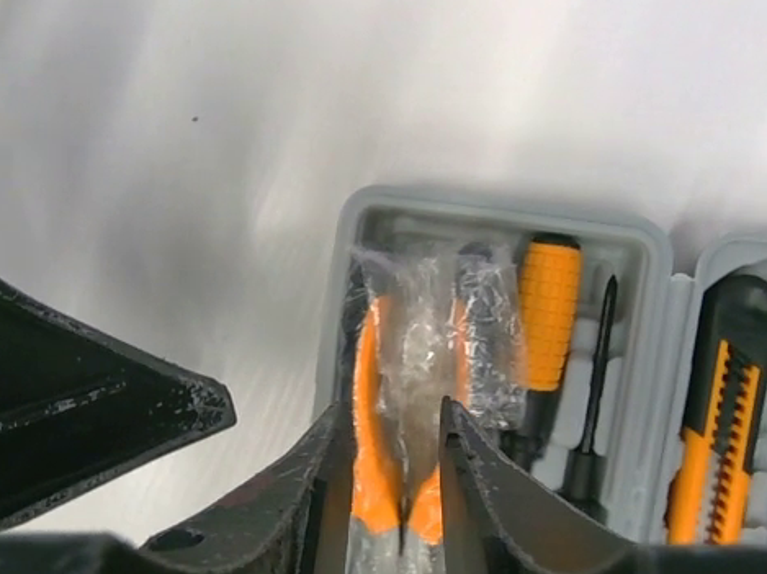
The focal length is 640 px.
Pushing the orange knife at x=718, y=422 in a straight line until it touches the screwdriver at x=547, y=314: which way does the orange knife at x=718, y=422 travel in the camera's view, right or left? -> left
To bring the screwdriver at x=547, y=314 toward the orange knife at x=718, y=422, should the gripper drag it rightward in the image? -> yes
